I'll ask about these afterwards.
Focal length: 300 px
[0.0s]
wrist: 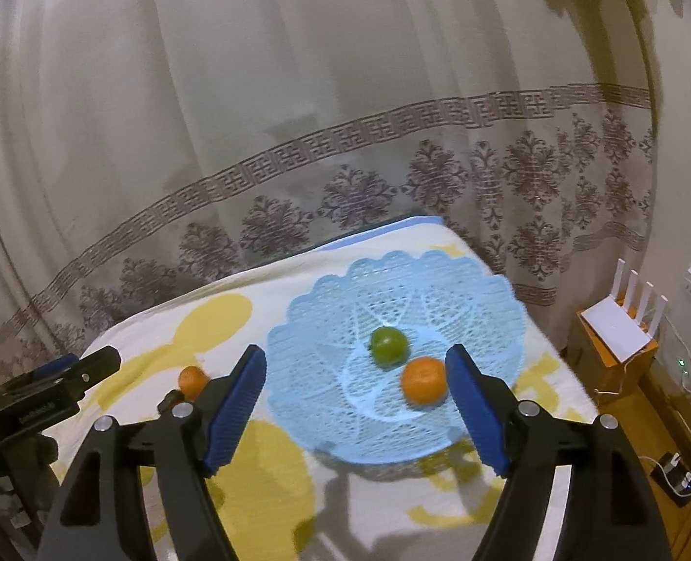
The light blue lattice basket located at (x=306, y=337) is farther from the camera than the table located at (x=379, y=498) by 116 mm.
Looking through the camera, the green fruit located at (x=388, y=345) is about 244 mm away.
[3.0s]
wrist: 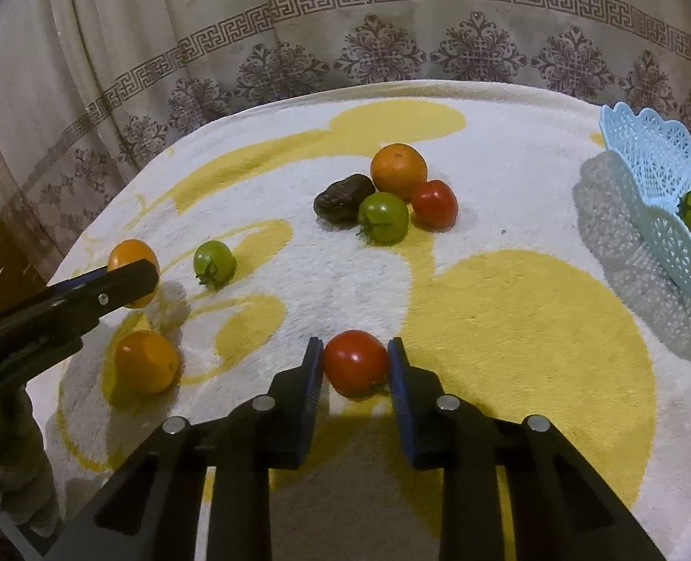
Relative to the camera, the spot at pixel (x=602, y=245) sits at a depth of 128 mm.
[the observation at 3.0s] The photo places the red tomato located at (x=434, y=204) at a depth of 159 mm.
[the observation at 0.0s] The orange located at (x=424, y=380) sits 203 mm from the camera.
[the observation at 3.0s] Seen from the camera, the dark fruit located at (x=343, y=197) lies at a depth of 176 mm.
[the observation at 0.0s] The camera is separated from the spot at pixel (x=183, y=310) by 485 mm.
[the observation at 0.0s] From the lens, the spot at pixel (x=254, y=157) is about 451 mm away.
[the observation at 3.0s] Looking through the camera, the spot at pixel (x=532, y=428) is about 62 mm away.
